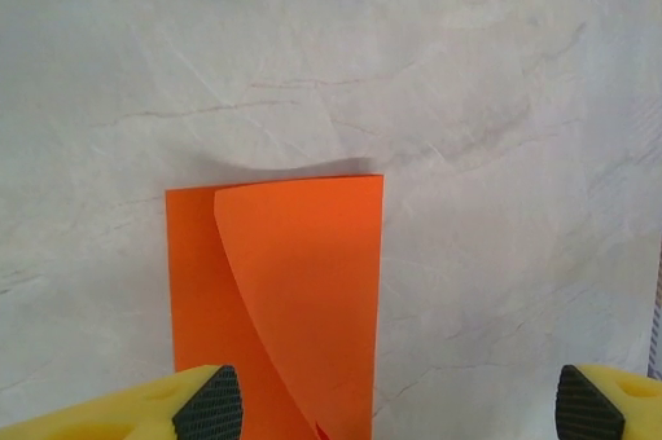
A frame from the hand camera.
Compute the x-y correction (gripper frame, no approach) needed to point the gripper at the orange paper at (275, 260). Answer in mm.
47 mm left; 37 mm down
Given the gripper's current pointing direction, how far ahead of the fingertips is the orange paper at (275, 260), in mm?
101 mm
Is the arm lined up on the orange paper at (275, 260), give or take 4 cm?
nope
